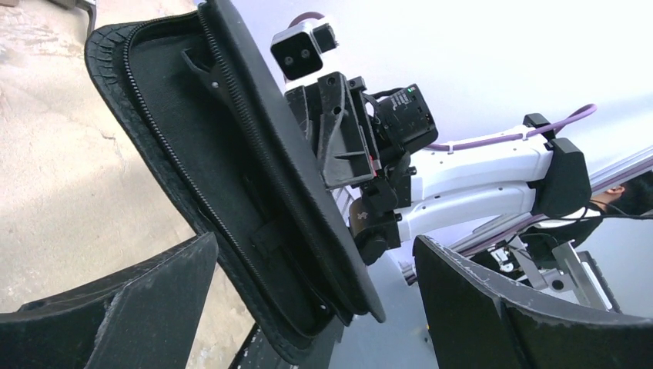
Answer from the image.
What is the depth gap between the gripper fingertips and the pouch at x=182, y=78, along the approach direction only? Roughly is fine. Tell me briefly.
Still 6 cm.

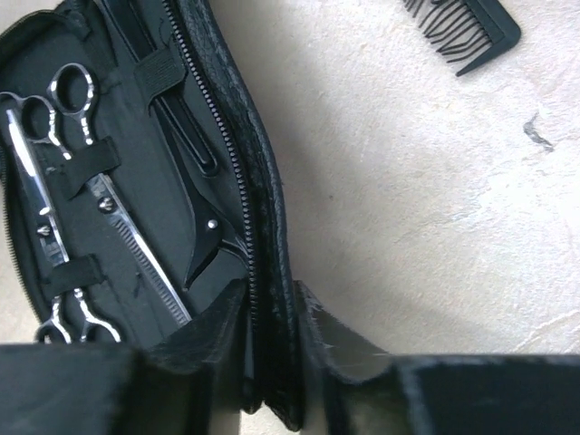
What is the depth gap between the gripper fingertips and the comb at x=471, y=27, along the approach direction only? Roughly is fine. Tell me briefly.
Still 6 cm.

